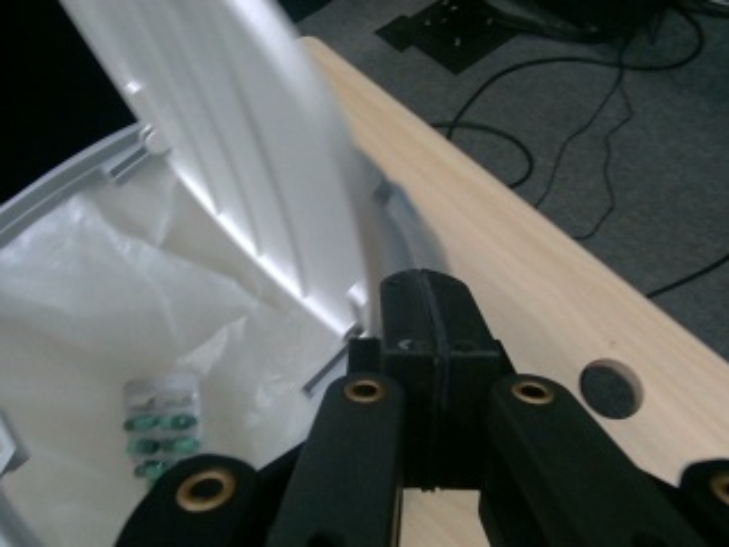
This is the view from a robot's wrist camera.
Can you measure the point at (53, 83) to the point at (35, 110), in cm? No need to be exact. 8 cm.
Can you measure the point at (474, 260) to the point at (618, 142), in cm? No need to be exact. 105 cm.
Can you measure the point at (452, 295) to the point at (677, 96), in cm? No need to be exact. 156 cm.
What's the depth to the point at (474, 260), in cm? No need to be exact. 46 cm.
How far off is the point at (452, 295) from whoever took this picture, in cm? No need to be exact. 10 cm.
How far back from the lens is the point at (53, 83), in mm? 1222 mm.
